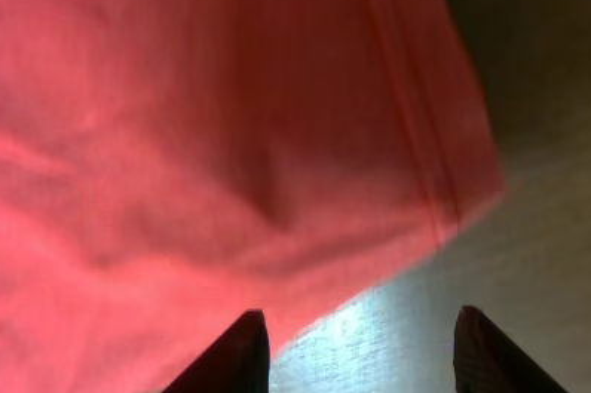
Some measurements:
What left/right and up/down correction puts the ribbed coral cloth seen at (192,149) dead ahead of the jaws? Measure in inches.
Left: 1.7 in, up: 1.0 in.
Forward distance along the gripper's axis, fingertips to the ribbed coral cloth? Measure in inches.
1.7 in.
